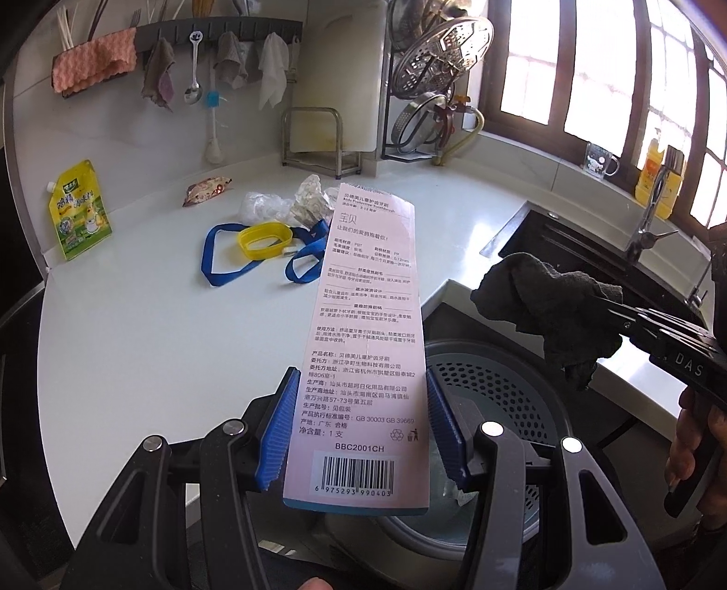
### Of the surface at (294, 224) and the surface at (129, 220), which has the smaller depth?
The surface at (294, 224).

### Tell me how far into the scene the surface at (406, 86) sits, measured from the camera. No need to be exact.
0.51m.

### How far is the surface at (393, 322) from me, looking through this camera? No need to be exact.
0.13m.

